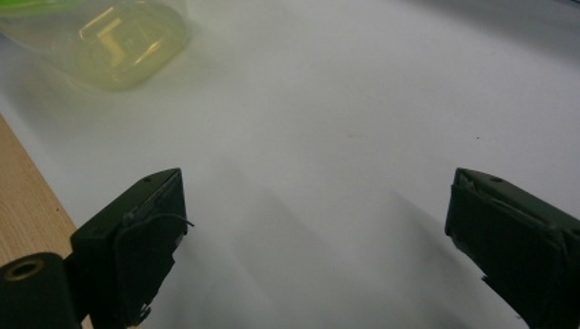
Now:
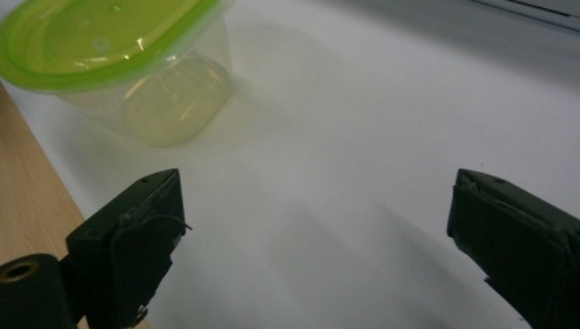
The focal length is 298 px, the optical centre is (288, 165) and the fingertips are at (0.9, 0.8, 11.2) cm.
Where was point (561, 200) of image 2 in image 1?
[562, 181]
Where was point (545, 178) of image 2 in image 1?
[543, 155]
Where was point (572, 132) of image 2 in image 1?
[571, 107]
